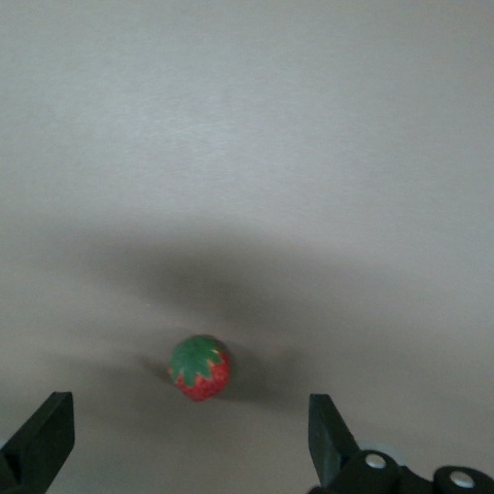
For a two-finger grasp, how wide is the small red strawberry seen at [199, 371]? Tell me briefly.
Just about 3.2 cm.
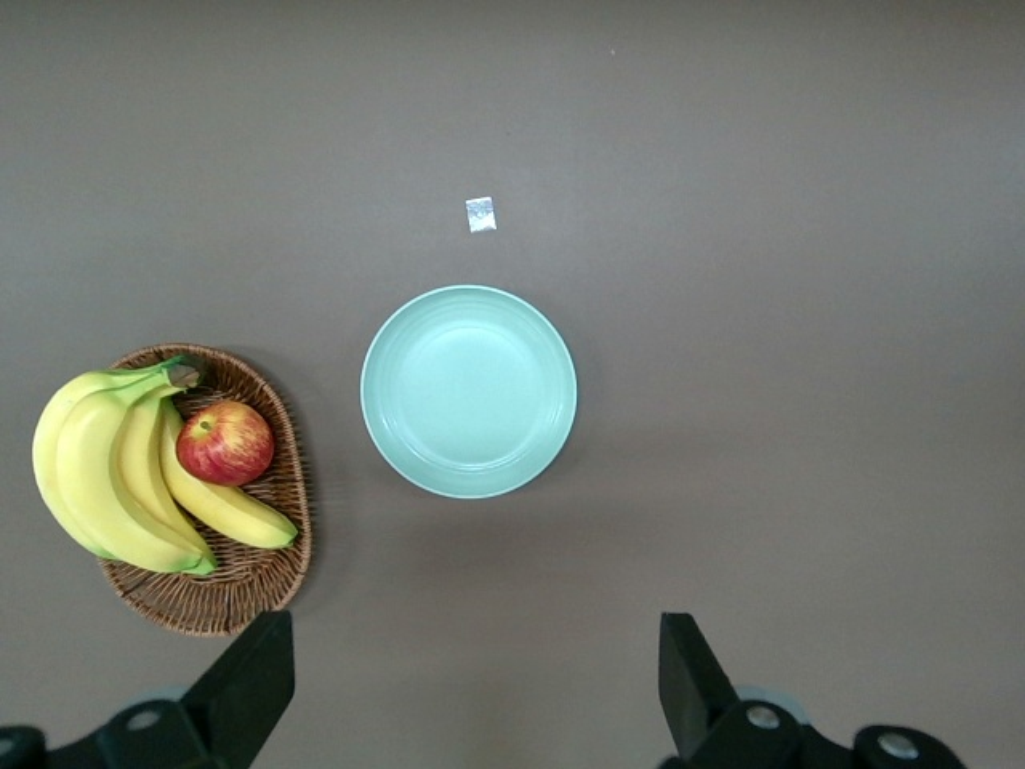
For a two-finger grasp, how wide is the red apple seen at [226, 444]? Tell me briefly.
Just about 7.2 cm.
